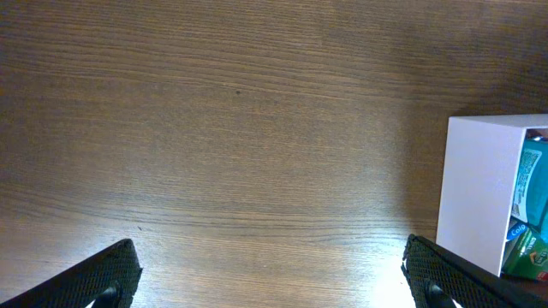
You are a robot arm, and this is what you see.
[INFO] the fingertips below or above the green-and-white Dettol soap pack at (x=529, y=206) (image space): Below
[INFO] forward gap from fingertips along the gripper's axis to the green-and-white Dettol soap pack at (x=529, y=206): 10.2 centimetres
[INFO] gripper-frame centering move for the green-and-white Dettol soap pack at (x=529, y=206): Right: 19.6 centimetres, then down: 5.7 centimetres
